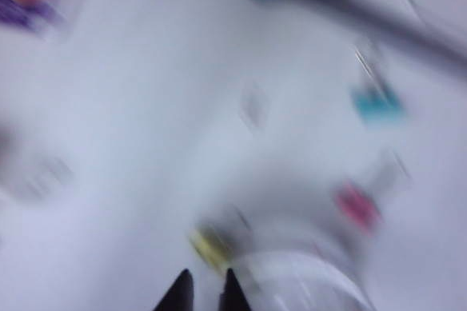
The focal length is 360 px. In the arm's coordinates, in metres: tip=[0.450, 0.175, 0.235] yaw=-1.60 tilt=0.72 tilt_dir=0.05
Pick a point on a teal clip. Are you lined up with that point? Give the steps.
Teal clip: pixel (377, 104)
Going straight down, the gripper lands at: (249, 226)
Offset right in the image ≈ 0.084 m
Offset up in the image ≈ 0.080 m
Image right, in the arm's axes = (cos(yaw), sin(yaw)) = (cos(-1.60), sin(-1.60)) = (-0.029, -1.000)
Image up, in the arm's axes = (-sin(yaw), cos(yaw)) = (1.000, -0.029)
Move = offset right · image right + offset up · image up = 0.084 · (-0.029, -1.000) + 0.080 · (1.000, -0.029) = (0.078, -0.086) m
Target = tip + move = (0.450, 0.175) + (0.078, -0.086) = (0.528, 0.089) m
Length of the move = √(0.078² + (-0.086)²) = 0.116 m
Lined up (within 0.02 m)? 0.116 ≥ 0.02, so no
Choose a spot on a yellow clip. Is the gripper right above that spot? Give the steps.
Yellow clip: pixel (212, 245)
Going straight down, the gripper lands at: (249, 226)
Offset right in the image ≈ -0.023 m
Offset up in the image ≈ -0.012 m
Image right, in the arm's axes = (cos(yaw), sin(yaw)) = (cos(-1.60), sin(-1.60)) = (-0.029, -1.000)
Image up, in the arm's axes = (-sin(yaw), cos(yaw)) = (1.000, -0.029)
Move = offset right · image right + offset up · image up = -0.023 · (-0.029, -1.000) + (-0.012) · (1.000, -0.029) = (-0.011, 0.023) m
Target = tip + move = (0.450, 0.175) + (-0.011, 0.023) = (0.439, 0.198) m
Length of the move = √((-0.011)² + 0.023²) = 0.025 m
Lined up (within 0.02 m)? 0.025 ≥ 0.02, so no
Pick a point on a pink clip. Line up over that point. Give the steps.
Pink clip: pixel (357, 205)
Going straight down, the gripper lands at: (249, 226)
Offset right in the image ≈ 0.068 m
Offset up in the image ≈ 0.015 m
Image right, in the arm's axes = (cos(yaw), sin(yaw)) = (cos(-1.60), sin(-1.60)) = (-0.029, -1.000)
Image up, in the arm's axes = (-sin(yaw), cos(yaw)) = (1.000, -0.029)
Move = offset right · image right + offset up · image up = 0.068 · (-0.029, -1.000) + 0.015 · (1.000, -0.029) = (0.013, -0.068) m
Target = tip + move = (0.450, 0.175) + (0.013, -0.068) = (0.463, 0.107) m
Length of the move = √(0.013² + (-0.068)²) = 0.069 m
Lined up already (within 0.02 m)? 0.069 ≥ 0.02, so no
